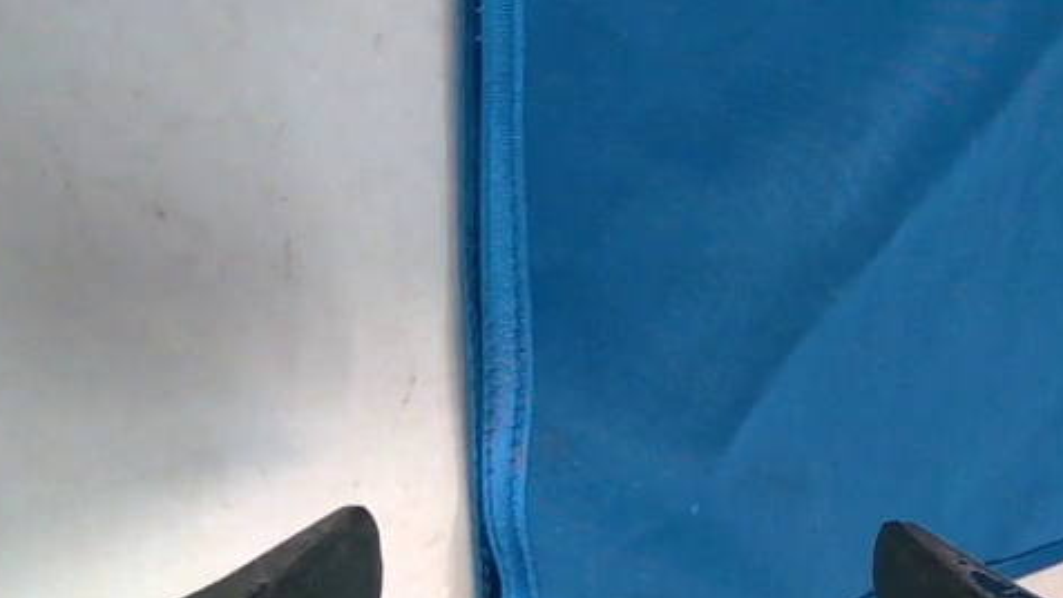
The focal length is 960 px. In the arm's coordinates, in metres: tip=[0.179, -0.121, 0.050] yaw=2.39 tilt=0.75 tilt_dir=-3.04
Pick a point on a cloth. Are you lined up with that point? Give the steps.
Cloth: pixel (1026, 201)
Spot straight below the gripper: (515, 467)
Error right in the image ~ 0.144 m
Error up in the image ~ 0.040 m
Image right, in the arm's axes = (cos(yaw), sin(yaw)) = (cos(2.39), sin(2.39)) = (-0.731, 0.683)
Image up, in the arm's axes = (-sin(yaw), cos(yaw)) = (-0.683, -0.731)
Move = error right * image right + error up * image up = 0.144 * (-0.731, 0.683) + 0.040 * (-0.683, -0.731) = (-0.133, 0.069) m
New position = tip + move = (0.179, -0.121) + (-0.133, 0.069) = (0.046, -0.052) m
Distance to move = sqrt((-0.133)**2 + 0.069**2) = 0.150 m
Lined up (within 0.02 m)? 0.150 >= 0.02, so no
